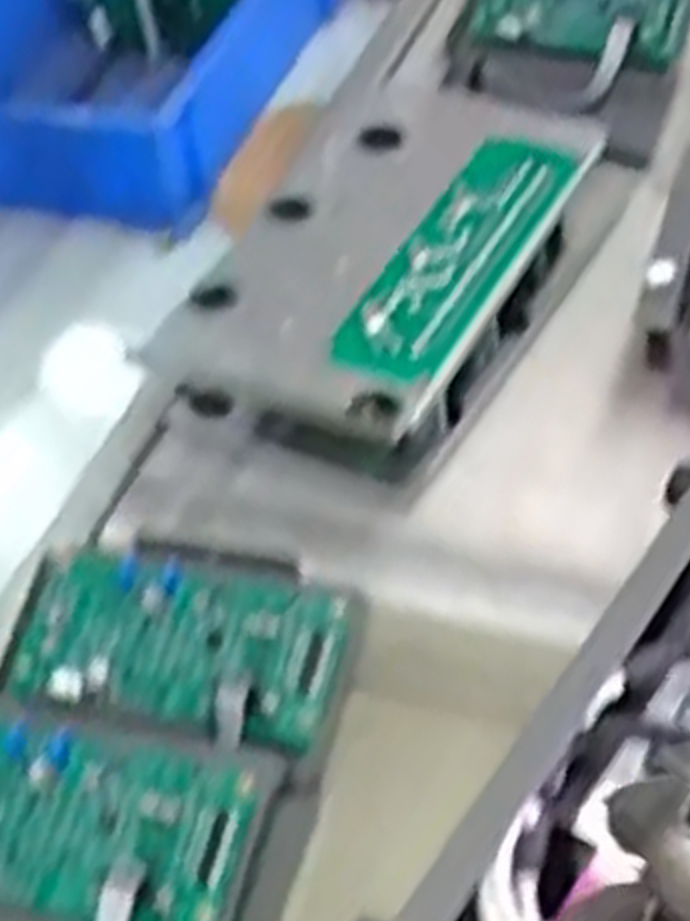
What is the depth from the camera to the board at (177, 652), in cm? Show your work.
Opposite edges: (23, 613), (340, 679)
True span parallel to the image plane ~ 14.1 cm
Span in pixels = sqrt((340 - 23)**2 + (679 - 613)**2) = 324 px
Focal length ~ 1550 px
Depth = focal length * true span / span in pixels = 1550 * 14.1 / 324 = 67.5 cm
